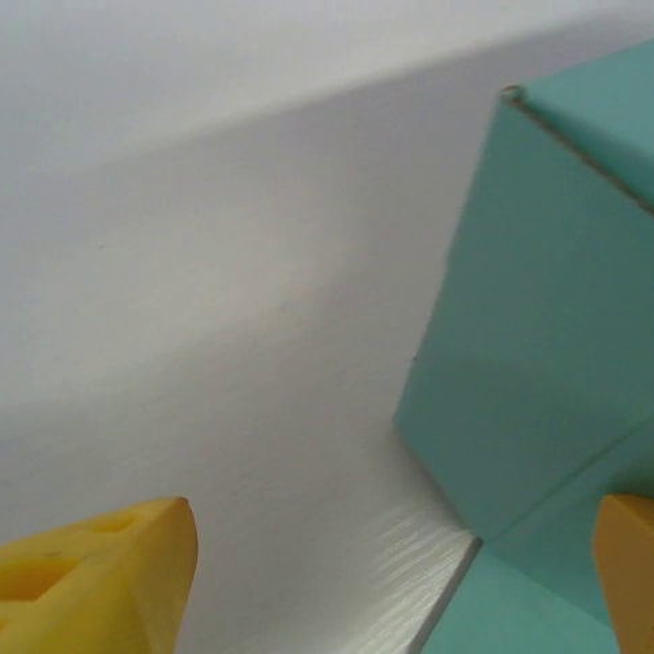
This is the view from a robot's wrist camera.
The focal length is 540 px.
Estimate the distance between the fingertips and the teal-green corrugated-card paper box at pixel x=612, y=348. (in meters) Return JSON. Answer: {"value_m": 0.047}
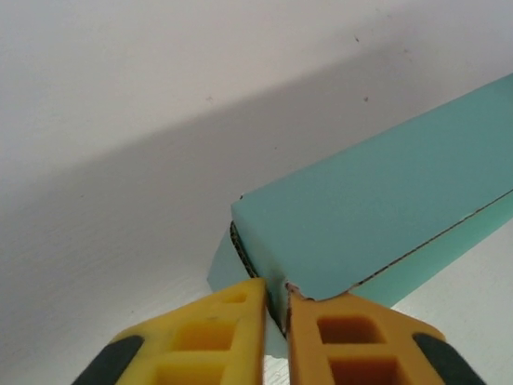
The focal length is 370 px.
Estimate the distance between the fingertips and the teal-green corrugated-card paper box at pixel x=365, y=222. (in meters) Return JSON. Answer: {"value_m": 0.030}
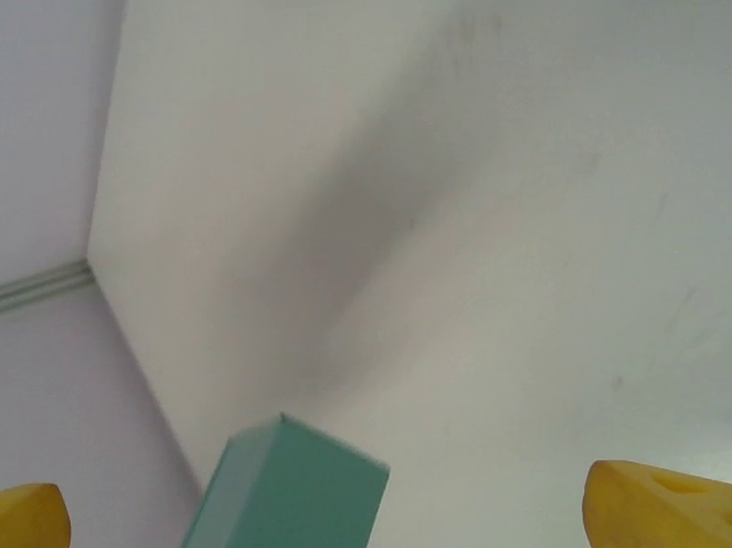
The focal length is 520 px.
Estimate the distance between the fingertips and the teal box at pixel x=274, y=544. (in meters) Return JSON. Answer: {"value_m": 0.074}
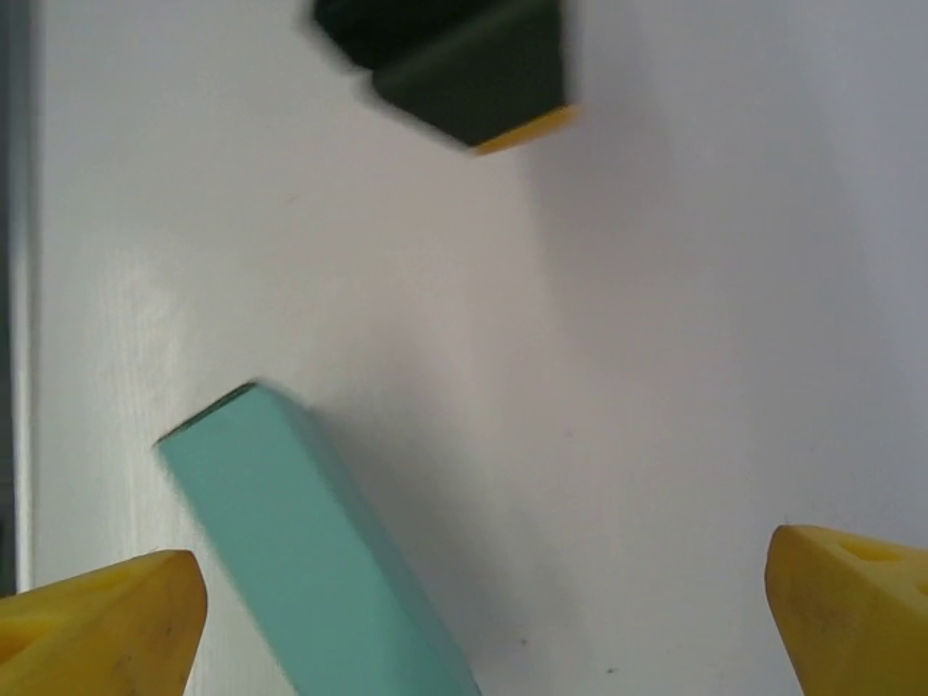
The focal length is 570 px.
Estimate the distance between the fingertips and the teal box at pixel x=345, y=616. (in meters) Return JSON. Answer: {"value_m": 0.106}
